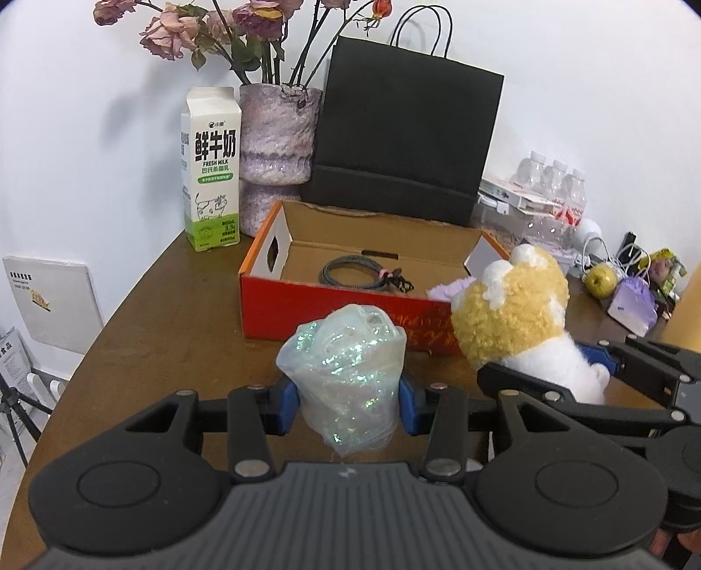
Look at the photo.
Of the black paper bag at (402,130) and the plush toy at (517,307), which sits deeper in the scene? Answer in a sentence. The black paper bag is deeper.
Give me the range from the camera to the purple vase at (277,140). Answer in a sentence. I'd say 15.6 inches.
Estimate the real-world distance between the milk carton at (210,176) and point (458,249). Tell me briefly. approx 15.1 inches
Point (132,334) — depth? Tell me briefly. Looks like 10.9 inches.
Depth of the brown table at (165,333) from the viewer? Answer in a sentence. I'd say 11.3 inches.
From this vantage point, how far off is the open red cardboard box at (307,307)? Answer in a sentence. I'd say 11.0 inches.
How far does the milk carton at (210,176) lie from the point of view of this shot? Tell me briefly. Depth: 15.1 inches.
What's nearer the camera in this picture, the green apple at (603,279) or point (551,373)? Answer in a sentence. The closer one is point (551,373).
